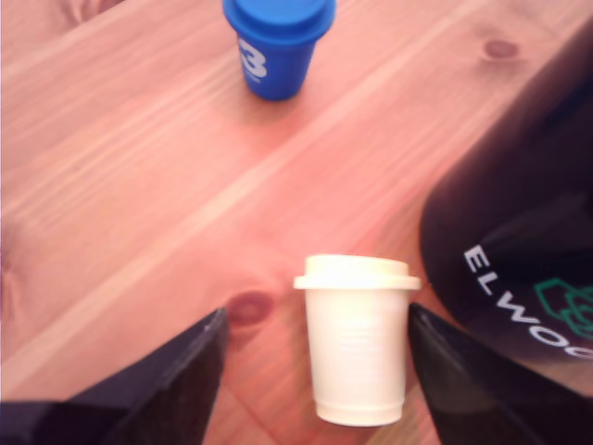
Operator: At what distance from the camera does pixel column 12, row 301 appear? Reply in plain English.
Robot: 13.3 centimetres.
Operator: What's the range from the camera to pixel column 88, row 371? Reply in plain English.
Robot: Approximately 12.8 centimetres.
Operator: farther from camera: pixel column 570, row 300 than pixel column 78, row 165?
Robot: No
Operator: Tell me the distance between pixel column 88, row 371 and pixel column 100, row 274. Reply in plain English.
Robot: Roughly 3.0 centimetres in a straight line.
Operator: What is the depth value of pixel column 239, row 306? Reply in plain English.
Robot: Around 13.9 centimetres.
